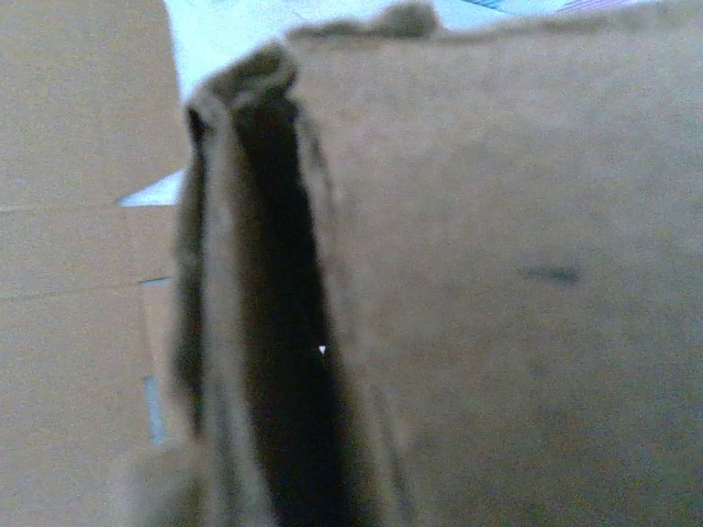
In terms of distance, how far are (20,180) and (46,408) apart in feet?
0.393

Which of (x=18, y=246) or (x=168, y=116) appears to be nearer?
(x=18, y=246)

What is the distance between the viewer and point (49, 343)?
0.728 feet

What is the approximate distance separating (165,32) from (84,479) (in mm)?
269

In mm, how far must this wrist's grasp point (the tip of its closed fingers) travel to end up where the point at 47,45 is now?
275

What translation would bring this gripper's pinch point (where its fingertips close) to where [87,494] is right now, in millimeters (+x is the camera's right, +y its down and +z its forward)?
(-134, 84, 128)

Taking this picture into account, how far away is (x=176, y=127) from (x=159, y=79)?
0.032m

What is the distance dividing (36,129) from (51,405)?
148 mm

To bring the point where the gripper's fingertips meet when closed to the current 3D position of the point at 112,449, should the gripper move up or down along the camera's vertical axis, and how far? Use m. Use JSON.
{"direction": "down", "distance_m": 0.064}

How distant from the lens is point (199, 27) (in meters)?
0.291

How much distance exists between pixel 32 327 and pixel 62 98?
128 mm

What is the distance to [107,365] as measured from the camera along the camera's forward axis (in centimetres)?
23.4

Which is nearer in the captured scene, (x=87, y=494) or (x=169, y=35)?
(x=87, y=494)

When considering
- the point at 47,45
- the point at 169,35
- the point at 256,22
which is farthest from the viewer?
the point at 256,22

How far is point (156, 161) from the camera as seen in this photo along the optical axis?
0.263 meters

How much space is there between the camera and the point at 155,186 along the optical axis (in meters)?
0.261

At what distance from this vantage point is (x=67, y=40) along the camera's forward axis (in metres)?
0.246

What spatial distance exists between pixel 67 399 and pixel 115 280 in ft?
0.216

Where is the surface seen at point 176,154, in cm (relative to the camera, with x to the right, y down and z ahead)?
(-10.6, -7.0, 27.0)

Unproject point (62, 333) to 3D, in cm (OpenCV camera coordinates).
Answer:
(-14.9, 3.6, 22.5)

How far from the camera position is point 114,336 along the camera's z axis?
238 mm

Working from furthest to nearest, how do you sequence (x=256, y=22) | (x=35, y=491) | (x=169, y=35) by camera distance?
1. (x=256, y=22)
2. (x=169, y=35)
3. (x=35, y=491)

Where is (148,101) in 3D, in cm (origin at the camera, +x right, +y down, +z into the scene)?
(-12.2, -10.1, 26.5)

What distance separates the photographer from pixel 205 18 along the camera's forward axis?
295 millimetres

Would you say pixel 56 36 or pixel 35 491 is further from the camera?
pixel 56 36

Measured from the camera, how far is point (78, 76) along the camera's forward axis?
0.808ft
